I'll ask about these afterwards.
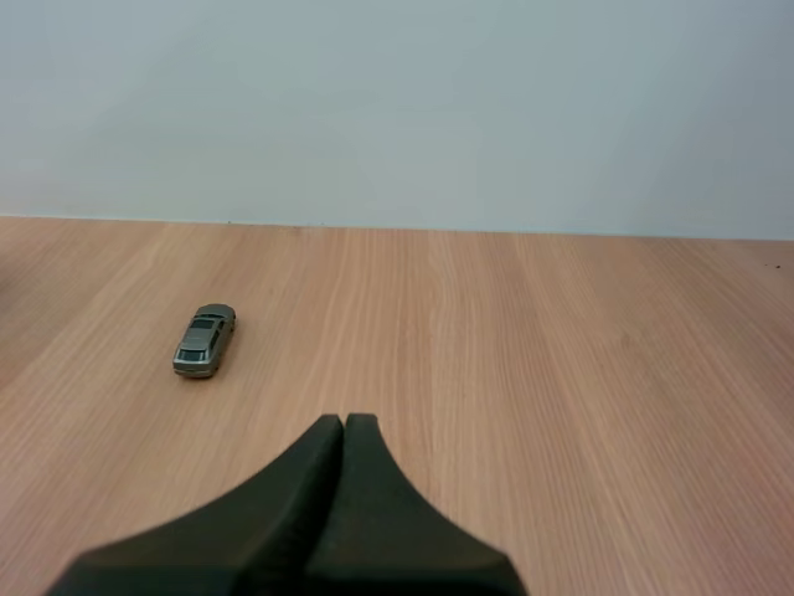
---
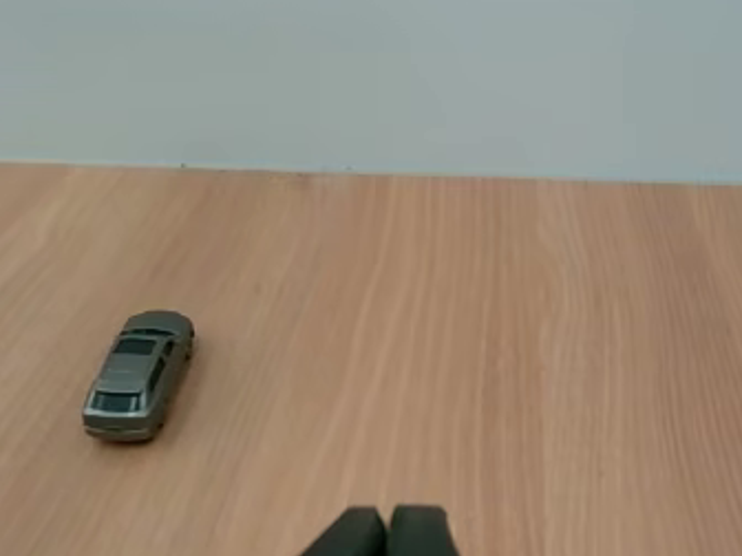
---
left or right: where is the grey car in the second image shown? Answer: left
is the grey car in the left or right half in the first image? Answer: left
